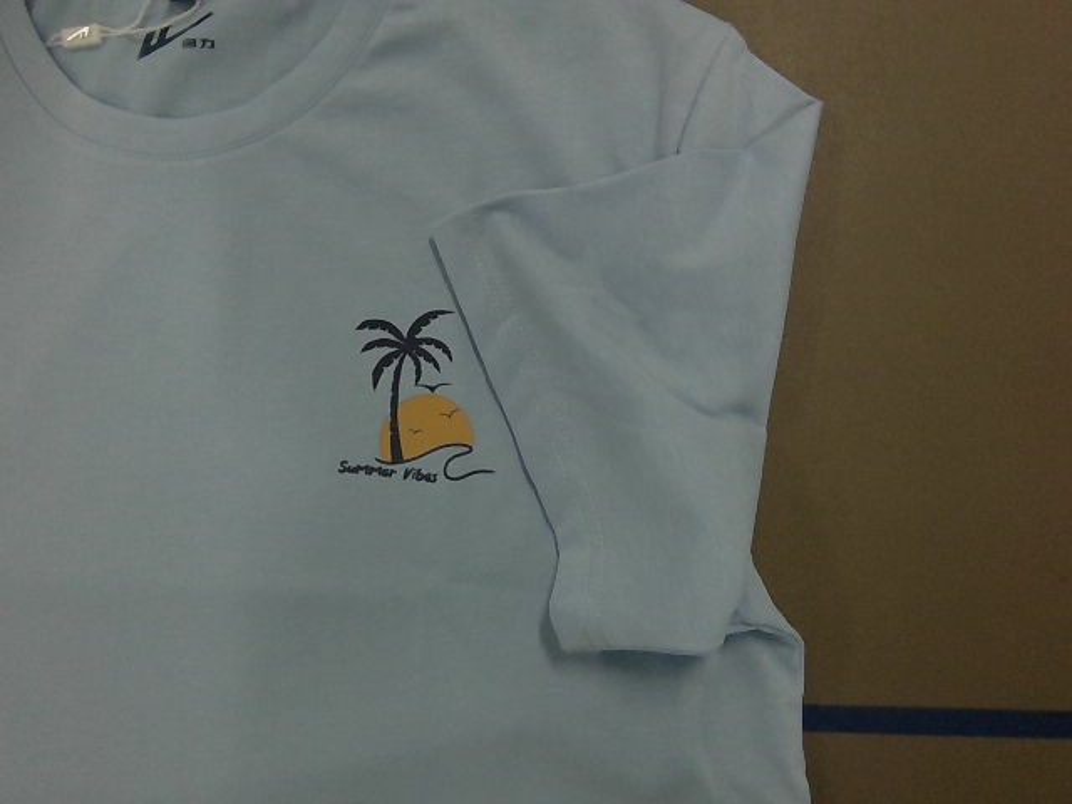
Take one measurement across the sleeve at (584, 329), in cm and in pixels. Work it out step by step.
Physical size: about 12.5 cm
Opposite edges: (459, 310), (775, 358)
Size in the image = sqrt((775 - 459)^2 + (358 - 310)^2) = 320 px
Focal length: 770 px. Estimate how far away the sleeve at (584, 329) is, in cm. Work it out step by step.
Distance from the camera = focal length * physical size / size in the image = 770 * 12.5 / 320 = 30.1 cm
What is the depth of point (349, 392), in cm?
30.9
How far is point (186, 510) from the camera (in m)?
0.307
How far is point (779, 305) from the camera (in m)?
0.302
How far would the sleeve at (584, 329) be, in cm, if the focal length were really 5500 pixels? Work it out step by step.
Distance from the camera = focal length * physical size / size in the image = 5500 * 12.5 / 320 = 214.8 cm
